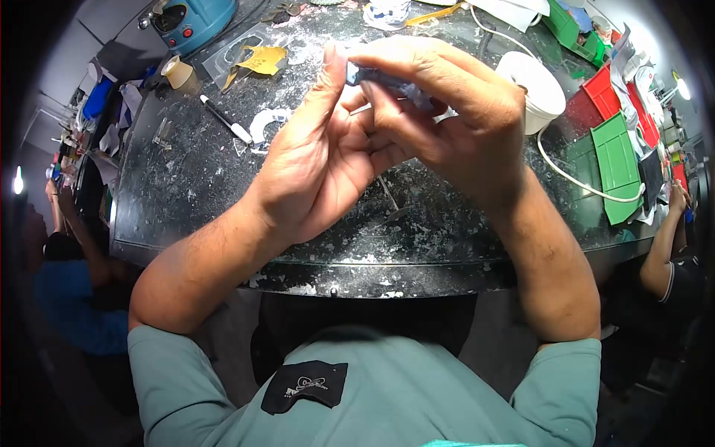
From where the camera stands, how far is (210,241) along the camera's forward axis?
0.144 meters

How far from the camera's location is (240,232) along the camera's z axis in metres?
0.145

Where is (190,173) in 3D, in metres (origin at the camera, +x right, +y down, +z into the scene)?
(-0.223, -0.058, 0.228)

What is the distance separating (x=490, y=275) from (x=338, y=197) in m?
0.171

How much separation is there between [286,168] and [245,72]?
0.811ft

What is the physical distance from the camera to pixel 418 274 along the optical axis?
0.687 ft

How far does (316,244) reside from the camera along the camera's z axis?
0.213 m

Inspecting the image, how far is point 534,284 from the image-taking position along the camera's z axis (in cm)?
16.1

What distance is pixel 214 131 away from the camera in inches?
9.22

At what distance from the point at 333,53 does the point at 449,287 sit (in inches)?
8.49

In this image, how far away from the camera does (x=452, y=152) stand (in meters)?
0.116

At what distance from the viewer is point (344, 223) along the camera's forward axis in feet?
0.704

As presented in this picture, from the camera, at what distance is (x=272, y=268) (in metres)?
0.214

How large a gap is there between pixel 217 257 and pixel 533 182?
252 mm

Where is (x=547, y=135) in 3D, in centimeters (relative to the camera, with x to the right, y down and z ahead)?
(25.1, -11.4, 22.3)

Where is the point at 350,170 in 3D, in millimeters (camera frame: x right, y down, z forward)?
(-9, -35, 166)

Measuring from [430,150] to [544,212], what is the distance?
0.112m
